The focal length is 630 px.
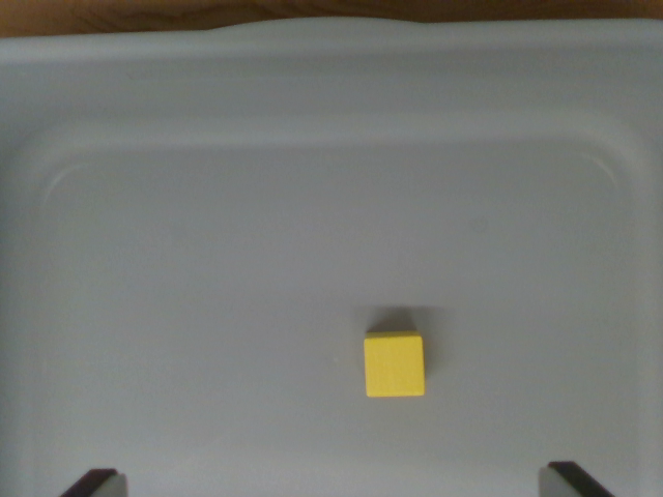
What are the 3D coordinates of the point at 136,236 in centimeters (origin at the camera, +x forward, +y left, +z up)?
(52.5, 16.5, 1.6)

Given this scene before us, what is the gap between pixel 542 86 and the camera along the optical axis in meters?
0.514

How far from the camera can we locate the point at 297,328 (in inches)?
20.39

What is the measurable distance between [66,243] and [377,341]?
269 millimetres

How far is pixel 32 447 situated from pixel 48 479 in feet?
0.096

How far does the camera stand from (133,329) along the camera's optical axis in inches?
20.59

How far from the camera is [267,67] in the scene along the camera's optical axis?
1.710ft

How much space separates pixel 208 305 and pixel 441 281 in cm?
19.2

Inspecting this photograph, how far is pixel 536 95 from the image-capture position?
514 millimetres

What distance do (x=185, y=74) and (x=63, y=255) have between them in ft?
0.592

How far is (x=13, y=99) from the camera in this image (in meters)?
0.524

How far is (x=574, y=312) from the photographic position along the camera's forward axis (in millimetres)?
511

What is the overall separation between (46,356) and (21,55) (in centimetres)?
24.7

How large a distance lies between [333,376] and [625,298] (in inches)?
9.53

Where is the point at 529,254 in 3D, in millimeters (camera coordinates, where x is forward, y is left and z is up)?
(513, -157, 1)

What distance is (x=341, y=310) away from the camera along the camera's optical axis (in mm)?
517

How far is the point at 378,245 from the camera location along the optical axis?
1.697ft

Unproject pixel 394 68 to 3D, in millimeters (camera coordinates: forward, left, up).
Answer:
(518, -47, 152)
